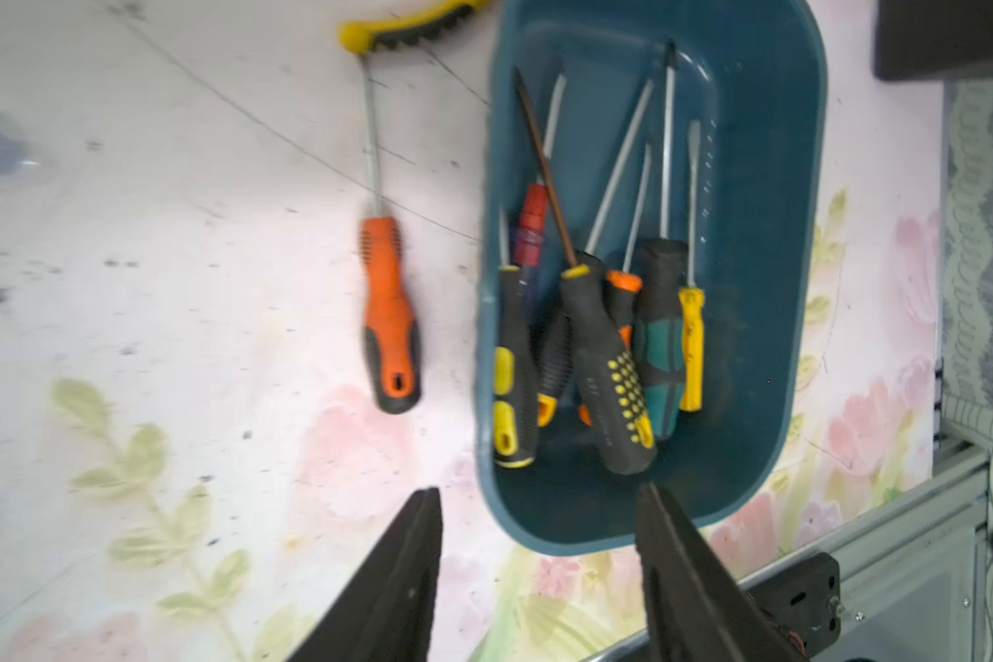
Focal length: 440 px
Expressed in the hand's own frame, the displacement to the teal storage box at 755,104 is 12.1 cm right, 5.1 cm up and 19.8 cm forward.
The distance between the lens and the orange-handled screwdriver at 390,317 is 20.7 cm.
The arm's lateral step to align the jaws with the orange-handled screwdriver at 390,317 is 7.0 cm left.
